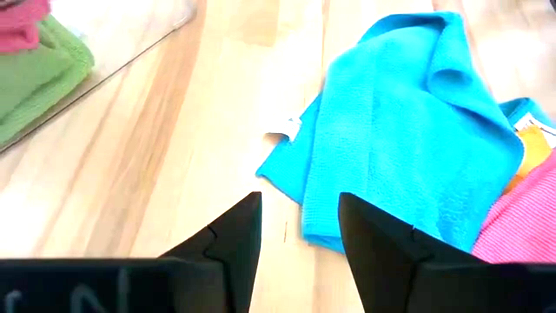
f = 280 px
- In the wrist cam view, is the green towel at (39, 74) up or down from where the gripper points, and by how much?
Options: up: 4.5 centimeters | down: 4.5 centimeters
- up: 4.5 centimeters
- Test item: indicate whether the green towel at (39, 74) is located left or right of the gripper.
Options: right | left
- left
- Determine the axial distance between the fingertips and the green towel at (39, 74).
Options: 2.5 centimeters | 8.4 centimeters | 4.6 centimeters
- 8.4 centimeters
